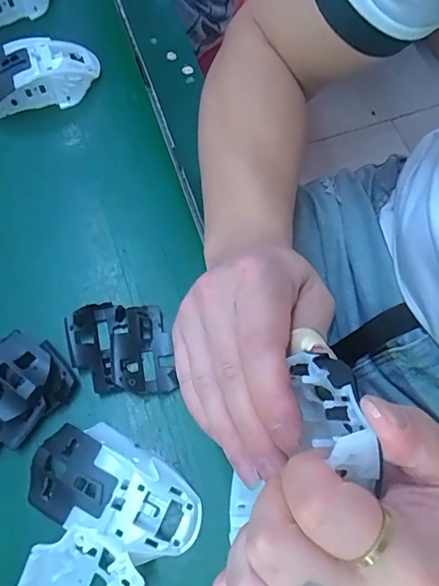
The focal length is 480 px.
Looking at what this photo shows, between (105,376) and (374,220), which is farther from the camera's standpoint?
(374,220)

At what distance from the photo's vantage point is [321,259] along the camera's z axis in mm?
471

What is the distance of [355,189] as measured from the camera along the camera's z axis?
0.486m

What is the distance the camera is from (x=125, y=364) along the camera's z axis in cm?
35.7

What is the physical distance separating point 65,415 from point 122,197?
188 mm

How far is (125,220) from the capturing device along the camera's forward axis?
0.400 metres

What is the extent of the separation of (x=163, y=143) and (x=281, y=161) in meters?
0.146

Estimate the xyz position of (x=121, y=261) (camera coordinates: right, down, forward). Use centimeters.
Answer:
(-8.0, -2.6, 38.7)

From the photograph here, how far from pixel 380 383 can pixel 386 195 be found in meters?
0.180

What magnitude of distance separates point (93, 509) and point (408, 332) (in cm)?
28.2

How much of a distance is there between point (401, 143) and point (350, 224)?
1.023 metres

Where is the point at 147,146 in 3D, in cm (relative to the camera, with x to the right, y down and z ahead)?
(-6.7, -13.4, 43.4)

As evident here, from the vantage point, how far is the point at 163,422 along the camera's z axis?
347 millimetres

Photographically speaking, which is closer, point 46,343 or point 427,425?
point 427,425

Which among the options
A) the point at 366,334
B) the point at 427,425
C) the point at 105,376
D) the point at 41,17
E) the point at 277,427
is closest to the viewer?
the point at 427,425

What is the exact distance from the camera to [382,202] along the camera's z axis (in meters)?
0.470

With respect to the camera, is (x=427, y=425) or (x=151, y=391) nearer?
(x=427, y=425)

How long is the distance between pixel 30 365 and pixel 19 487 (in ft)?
0.273

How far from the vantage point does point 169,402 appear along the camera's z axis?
0.350 meters

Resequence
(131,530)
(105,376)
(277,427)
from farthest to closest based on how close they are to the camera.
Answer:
1. (105,376)
2. (131,530)
3. (277,427)

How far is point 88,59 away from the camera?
0.440 m

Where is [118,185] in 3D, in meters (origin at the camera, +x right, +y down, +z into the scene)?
(-0.090, -0.094, 0.416)

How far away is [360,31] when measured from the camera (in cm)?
32.8
